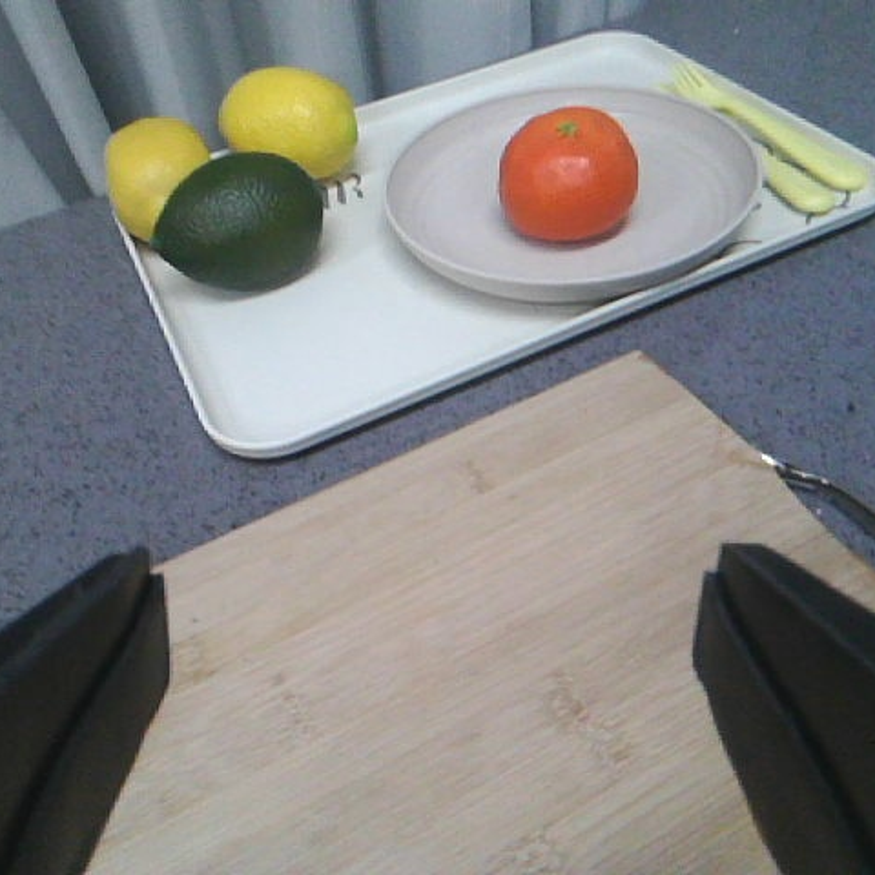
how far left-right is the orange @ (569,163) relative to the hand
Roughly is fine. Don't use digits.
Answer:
three inches to the right
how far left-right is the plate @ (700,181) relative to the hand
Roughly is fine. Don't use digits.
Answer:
six inches to the right
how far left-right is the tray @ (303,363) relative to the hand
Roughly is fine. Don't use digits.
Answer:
two inches to the left
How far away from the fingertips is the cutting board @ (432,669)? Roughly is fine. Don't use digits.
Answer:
seven inches
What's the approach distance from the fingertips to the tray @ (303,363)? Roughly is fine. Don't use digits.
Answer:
twelve inches
